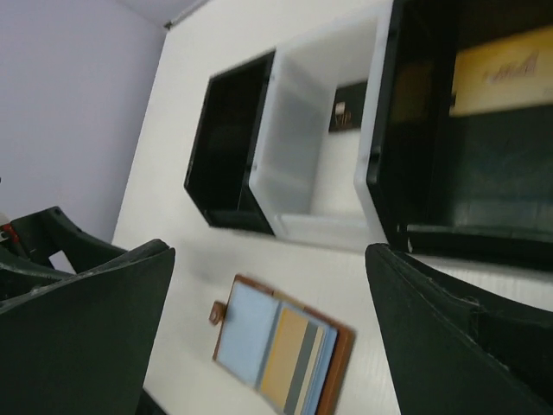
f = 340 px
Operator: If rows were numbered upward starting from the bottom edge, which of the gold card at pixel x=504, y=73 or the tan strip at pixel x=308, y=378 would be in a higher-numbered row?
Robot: the gold card
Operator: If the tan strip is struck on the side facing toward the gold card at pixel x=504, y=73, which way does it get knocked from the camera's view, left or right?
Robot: left
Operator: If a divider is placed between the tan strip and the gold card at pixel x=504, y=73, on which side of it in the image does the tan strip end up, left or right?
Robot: left
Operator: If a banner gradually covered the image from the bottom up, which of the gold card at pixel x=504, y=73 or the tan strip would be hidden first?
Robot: the tan strip
